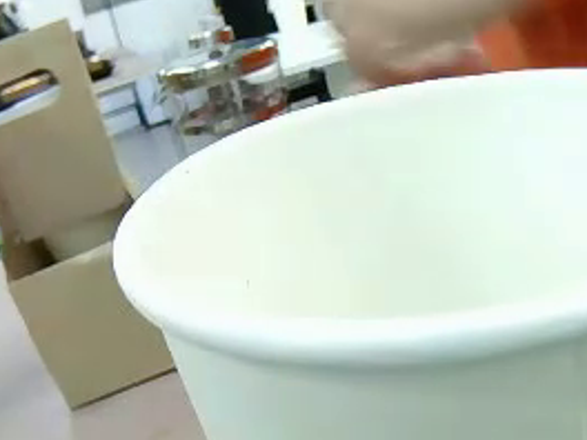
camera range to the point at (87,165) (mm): 549
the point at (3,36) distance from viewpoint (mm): 2145
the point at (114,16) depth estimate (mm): 6129
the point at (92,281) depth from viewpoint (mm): 472
